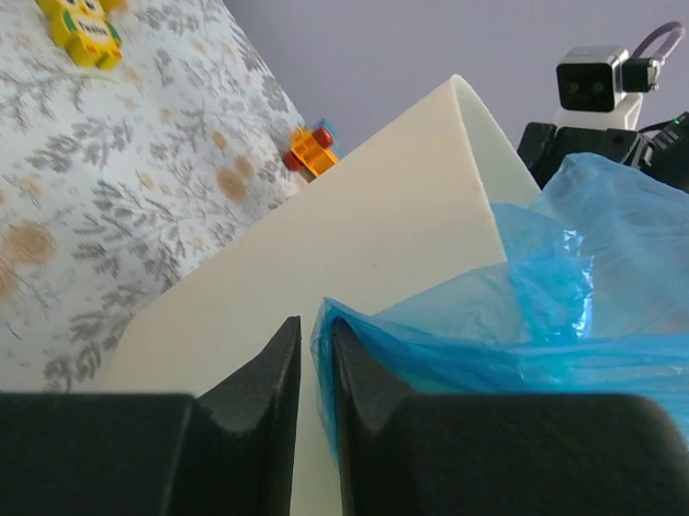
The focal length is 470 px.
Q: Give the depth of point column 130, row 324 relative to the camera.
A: 305 millimeters
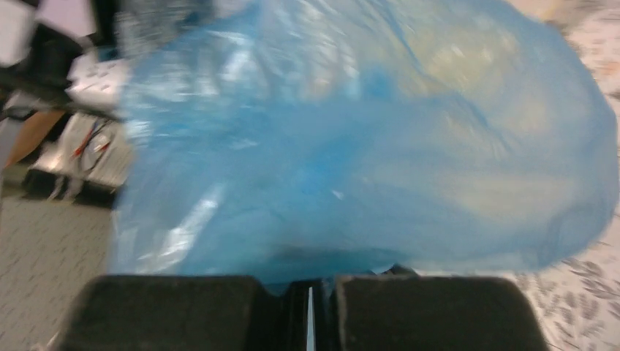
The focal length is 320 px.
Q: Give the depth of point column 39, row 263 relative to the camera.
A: 1870 millimeters
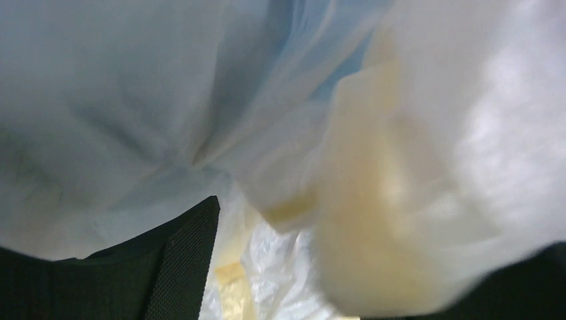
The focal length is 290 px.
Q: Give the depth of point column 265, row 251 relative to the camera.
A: 247 millimeters
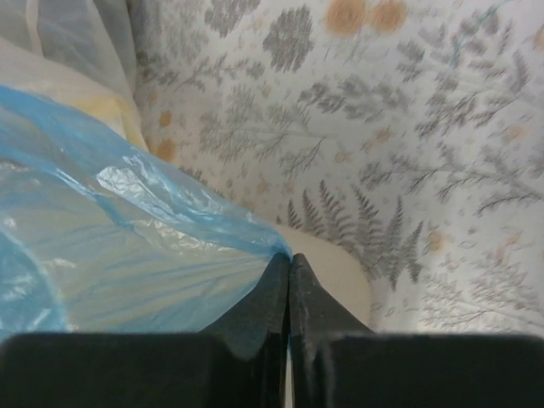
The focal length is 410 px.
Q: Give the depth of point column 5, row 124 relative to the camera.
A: 203 millimeters
